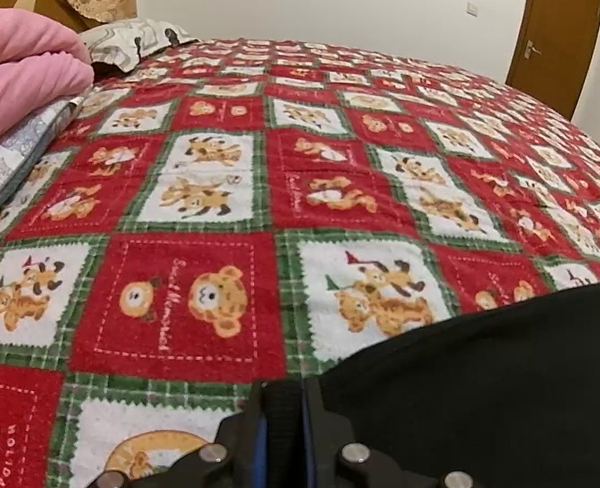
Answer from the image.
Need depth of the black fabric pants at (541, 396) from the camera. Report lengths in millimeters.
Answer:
115
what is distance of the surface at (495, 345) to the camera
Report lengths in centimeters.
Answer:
13.6
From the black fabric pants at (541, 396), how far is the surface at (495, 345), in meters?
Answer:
0.036
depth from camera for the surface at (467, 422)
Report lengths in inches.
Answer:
4.2
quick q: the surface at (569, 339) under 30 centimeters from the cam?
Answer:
yes
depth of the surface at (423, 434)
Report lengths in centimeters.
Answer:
10.3
